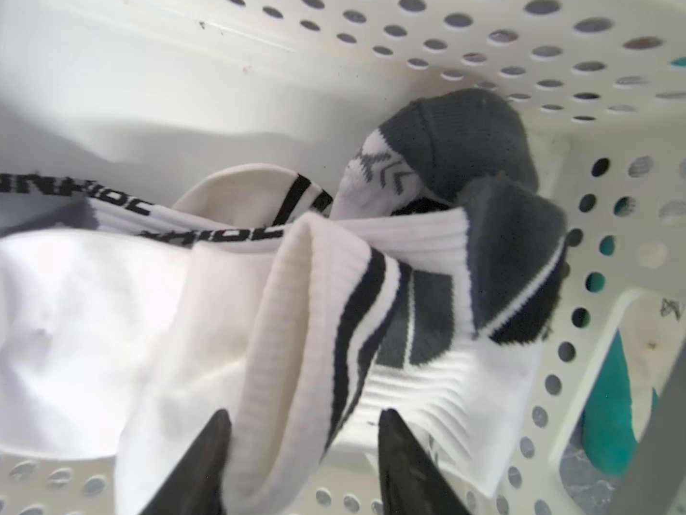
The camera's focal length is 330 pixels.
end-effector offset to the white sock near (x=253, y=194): left by 0.02 metres, up by 0.04 metres and forward by 0.08 metres
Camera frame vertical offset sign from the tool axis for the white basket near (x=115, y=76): up
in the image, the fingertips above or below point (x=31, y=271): below
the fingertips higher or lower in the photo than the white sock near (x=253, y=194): lower
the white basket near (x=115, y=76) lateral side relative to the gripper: left
